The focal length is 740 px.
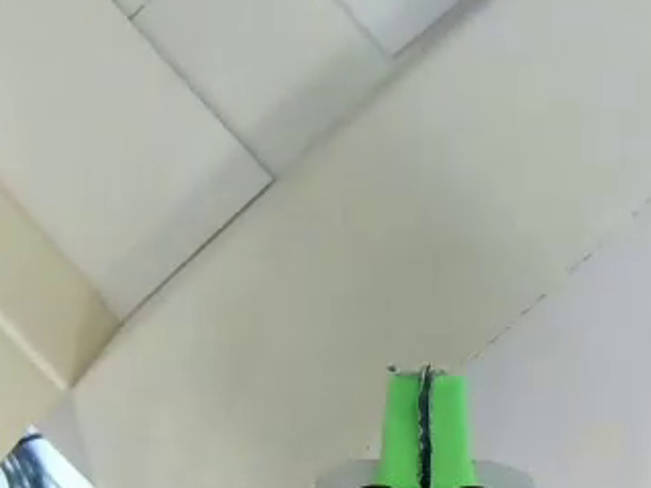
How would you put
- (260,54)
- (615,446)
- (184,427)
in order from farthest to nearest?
(615,446) > (260,54) > (184,427)

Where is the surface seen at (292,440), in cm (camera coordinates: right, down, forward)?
(-1.1, 6.5, 24.1)

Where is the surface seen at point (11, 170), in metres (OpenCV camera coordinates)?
(-0.186, -0.042, 0.410)

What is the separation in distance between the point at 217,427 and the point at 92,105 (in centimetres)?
22.0

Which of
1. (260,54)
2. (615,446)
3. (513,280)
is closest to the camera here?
(513,280)

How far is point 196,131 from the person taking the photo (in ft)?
1.327

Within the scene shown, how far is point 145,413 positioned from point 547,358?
252mm

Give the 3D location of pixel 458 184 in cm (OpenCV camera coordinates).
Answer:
(4.5, -2.0, 25.1)

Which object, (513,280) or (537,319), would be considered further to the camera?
(537,319)

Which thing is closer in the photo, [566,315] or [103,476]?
[103,476]

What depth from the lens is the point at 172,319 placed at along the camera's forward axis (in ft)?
1.005

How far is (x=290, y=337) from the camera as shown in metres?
0.262

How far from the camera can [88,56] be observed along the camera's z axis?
0.396 m

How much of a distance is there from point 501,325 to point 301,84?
22.6 cm

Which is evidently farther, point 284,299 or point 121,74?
point 121,74

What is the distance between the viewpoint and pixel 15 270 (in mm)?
366

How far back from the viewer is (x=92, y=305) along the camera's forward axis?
1.350 feet

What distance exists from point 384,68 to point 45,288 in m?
0.219

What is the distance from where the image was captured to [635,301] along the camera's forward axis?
0.426 meters

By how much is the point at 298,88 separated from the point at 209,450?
0.701 feet

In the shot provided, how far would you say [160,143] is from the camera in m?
0.406

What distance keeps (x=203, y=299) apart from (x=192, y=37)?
0.548 ft

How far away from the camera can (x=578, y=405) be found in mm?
439
